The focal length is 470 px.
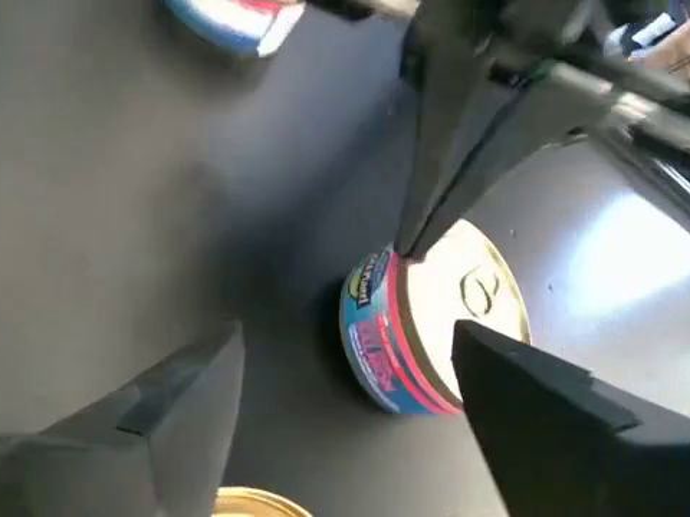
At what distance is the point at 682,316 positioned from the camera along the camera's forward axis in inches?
17.61

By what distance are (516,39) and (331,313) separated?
5.23 inches

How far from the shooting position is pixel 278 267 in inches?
8.43

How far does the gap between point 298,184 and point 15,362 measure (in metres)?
0.150

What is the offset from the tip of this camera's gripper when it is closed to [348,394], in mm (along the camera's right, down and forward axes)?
(-1, 42, 98)

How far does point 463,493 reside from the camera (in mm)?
221

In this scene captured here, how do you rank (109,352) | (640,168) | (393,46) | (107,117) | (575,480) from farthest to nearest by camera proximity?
(640,168)
(393,46)
(107,117)
(109,352)
(575,480)

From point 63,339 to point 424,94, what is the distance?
0.149 metres

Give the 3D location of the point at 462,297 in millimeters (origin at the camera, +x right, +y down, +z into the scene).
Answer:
(47, 16, 193)

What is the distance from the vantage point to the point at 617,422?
6.3cm

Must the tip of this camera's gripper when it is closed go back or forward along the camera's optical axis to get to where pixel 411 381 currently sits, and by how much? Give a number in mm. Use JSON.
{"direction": "forward", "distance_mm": 68}

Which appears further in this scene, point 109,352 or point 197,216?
point 197,216

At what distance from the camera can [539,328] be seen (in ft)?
1.027

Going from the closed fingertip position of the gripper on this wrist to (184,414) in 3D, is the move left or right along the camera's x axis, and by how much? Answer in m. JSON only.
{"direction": "left", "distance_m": 0.025}

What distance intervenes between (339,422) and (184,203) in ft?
0.382

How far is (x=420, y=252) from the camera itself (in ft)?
0.595

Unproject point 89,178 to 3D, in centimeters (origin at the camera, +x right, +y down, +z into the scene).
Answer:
(-10.3, -3.2, 18.0)

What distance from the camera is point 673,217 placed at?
1.802 feet

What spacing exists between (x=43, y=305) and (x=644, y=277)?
1.542 ft

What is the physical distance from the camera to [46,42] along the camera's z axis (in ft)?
0.638

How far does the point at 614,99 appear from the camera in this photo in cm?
15.5

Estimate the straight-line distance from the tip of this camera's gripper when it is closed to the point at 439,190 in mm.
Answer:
82

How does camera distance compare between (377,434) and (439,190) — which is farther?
(377,434)

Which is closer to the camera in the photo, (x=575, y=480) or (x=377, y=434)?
(x=575, y=480)

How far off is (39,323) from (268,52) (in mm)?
198

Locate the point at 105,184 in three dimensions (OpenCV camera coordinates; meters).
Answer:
(-0.098, -0.030, 0.183)

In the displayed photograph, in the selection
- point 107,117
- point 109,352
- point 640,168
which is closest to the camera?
point 109,352
